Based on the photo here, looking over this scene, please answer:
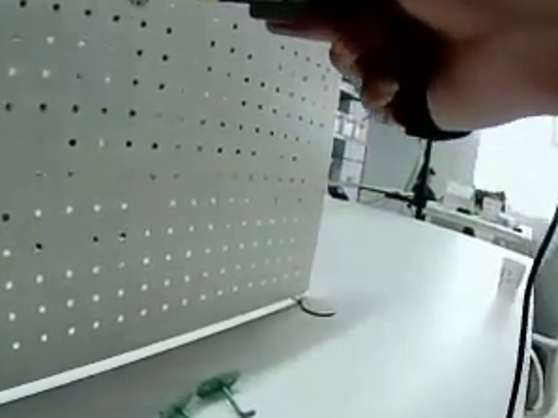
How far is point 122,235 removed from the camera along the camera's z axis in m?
0.319

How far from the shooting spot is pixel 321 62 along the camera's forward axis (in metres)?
0.499

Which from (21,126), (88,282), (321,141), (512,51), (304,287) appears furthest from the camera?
(304,287)

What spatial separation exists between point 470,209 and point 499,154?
1.765 meters

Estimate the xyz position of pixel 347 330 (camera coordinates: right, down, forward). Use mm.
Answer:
(94, 158, 507)

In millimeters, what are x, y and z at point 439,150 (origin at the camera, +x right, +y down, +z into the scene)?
(2248, -894, 5239)

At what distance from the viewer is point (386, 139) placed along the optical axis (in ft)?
17.139

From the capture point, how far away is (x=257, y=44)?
1.312 feet

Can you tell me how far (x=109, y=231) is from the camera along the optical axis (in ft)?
0.998

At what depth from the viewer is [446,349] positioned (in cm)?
49.7

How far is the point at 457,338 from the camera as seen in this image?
542 mm

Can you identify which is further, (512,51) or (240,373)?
(240,373)

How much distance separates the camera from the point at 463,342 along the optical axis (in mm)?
530

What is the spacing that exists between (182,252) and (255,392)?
151 mm

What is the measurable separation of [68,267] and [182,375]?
0.491ft

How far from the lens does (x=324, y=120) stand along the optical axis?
20.99 inches

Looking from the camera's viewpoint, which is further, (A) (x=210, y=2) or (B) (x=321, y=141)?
(B) (x=321, y=141)

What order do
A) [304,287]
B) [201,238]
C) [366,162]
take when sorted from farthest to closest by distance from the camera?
[366,162] > [304,287] > [201,238]

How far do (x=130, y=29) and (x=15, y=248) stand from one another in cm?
19.2

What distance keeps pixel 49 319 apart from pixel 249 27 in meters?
0.338

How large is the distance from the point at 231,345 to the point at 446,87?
34.9 cm

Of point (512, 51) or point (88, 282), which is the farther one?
point (88, 282)

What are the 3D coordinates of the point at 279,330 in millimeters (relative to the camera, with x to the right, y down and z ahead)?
(3, 148, 471)
